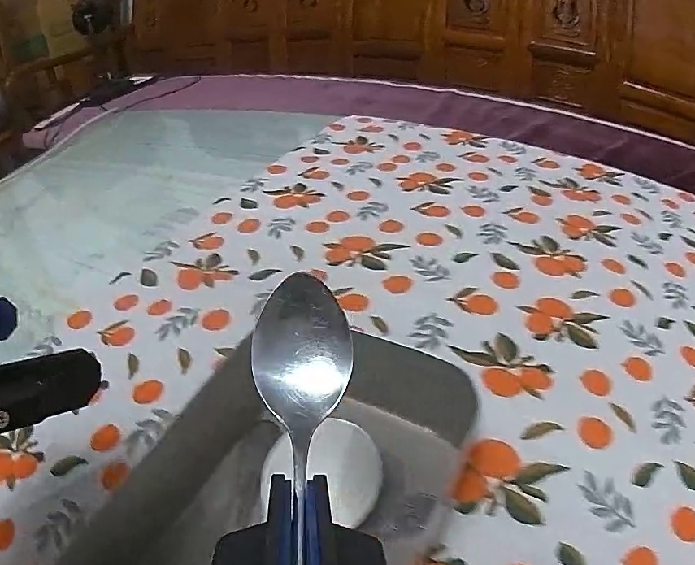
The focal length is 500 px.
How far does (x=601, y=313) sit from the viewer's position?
33.3 centimetres

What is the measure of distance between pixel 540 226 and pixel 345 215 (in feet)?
0.58

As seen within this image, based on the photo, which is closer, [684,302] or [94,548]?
[94,548]

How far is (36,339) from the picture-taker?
360 mm

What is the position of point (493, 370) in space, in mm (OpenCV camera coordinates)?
(90, 51, 296)

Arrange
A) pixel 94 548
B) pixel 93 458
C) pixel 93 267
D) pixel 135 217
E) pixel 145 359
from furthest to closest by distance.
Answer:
pixel 135 217 > pixel 93 267 > pixel 145 359 > pixel 93 458 > pixel 94 548

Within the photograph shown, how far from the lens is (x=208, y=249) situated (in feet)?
1.40

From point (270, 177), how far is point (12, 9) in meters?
1.73

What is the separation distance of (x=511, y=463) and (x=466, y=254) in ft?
0.62

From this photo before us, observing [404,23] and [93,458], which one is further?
[404,23]

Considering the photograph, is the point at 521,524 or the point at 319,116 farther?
the point at 319,116

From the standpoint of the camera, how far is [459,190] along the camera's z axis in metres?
0.49

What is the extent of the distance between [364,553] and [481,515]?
15.8 centimetres

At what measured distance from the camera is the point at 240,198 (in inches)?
19.67

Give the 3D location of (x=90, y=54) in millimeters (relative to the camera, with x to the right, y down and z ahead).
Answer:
(-910, -893, 1556)

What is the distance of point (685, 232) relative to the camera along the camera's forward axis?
1.385ft

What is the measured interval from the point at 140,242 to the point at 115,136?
0.42 meters

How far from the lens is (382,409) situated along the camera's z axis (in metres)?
0.27

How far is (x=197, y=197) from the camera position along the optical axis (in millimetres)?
524

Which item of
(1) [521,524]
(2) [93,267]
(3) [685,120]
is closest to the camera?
(1) [521,524]

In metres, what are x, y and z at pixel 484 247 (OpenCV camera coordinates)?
(0.112, -0.031, 0.402)

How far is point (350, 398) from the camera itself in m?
0.28

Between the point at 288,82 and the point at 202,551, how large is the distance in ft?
4.28
